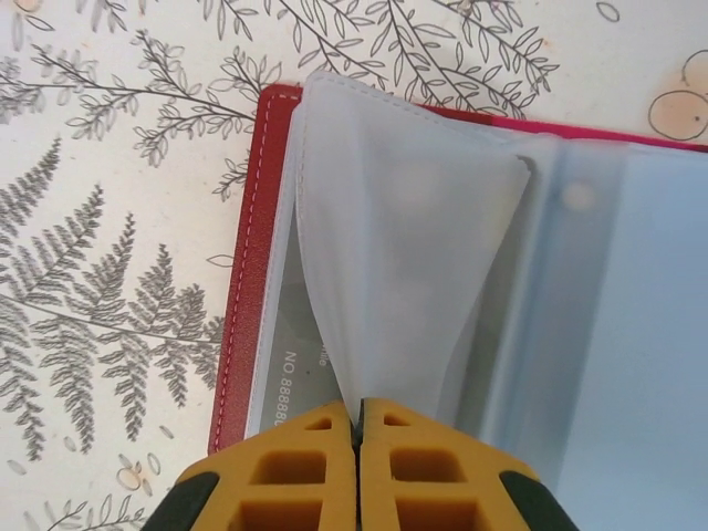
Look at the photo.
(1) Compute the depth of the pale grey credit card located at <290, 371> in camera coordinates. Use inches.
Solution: Maybe 4.7 inches.
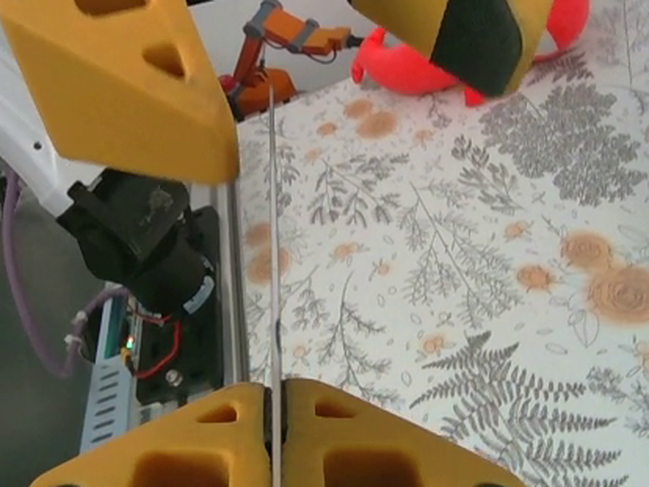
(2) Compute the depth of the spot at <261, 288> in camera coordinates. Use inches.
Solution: Maybe 20.1 inches.
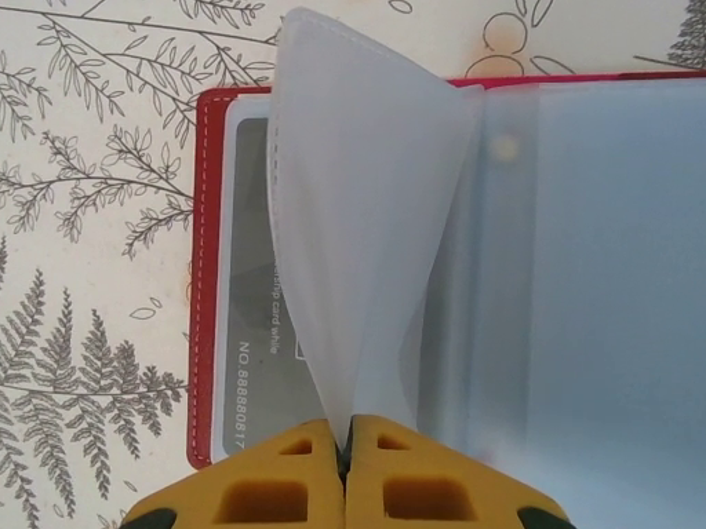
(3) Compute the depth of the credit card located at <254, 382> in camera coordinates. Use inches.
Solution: Maybe 5.5 inches.
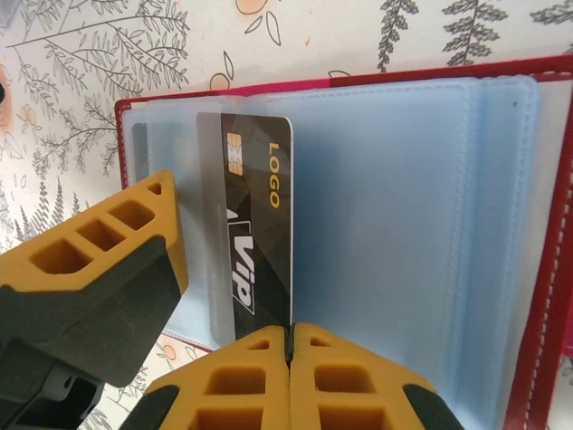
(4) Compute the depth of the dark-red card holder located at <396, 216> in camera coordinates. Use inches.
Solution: Maybe 3.5 inches.
